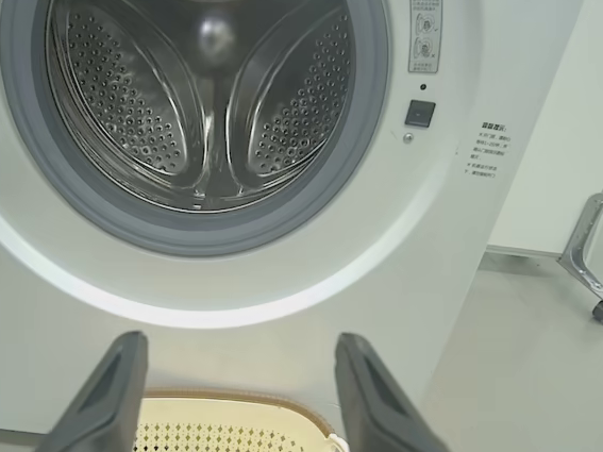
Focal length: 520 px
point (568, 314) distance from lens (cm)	120
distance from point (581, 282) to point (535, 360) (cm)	44
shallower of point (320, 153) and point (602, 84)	point (320, 153)
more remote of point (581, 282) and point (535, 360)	point (581, 282)
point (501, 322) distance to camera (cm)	112
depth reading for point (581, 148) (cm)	121
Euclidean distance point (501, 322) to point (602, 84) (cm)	53
